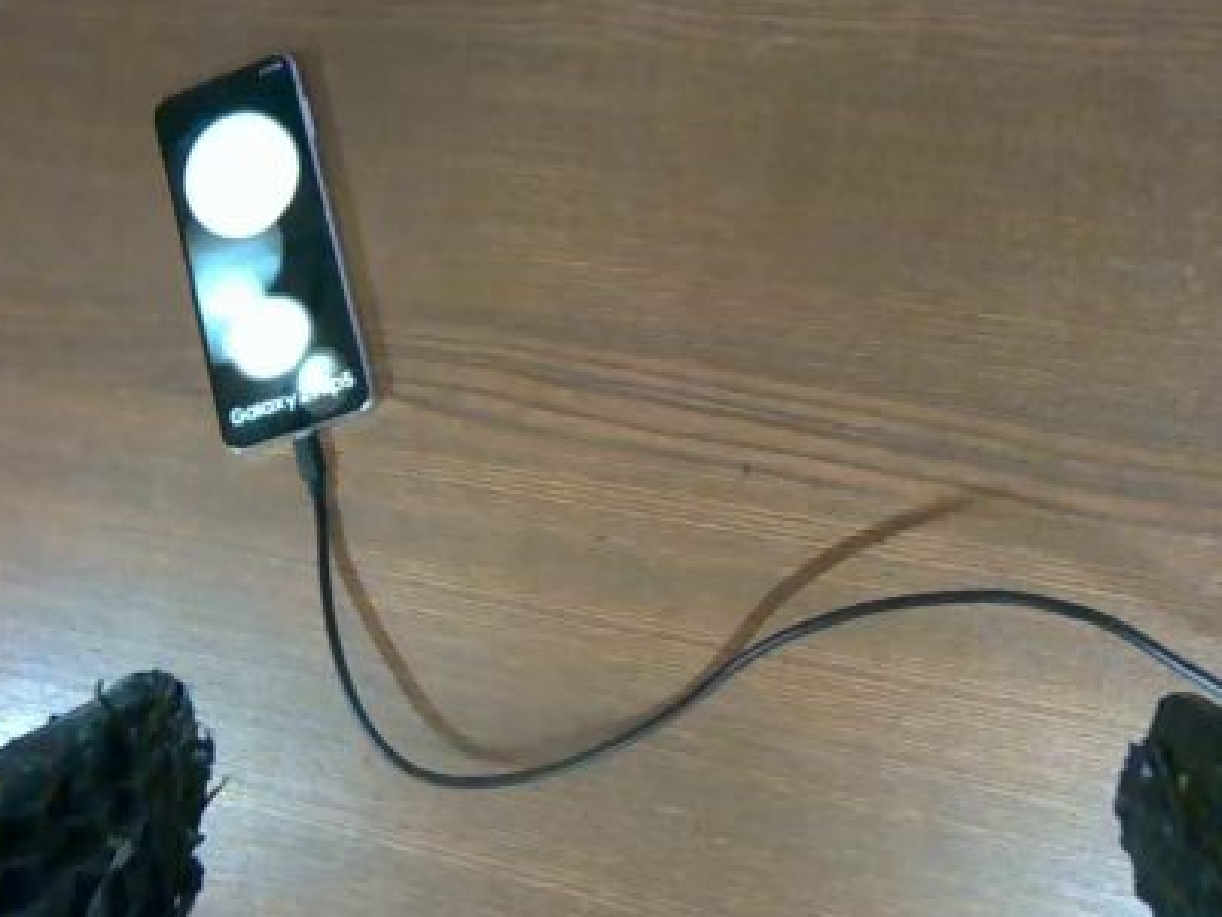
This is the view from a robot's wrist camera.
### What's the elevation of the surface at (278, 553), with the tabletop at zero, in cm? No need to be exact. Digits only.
0

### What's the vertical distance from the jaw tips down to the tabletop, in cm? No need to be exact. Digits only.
29

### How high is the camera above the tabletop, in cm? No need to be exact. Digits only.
38

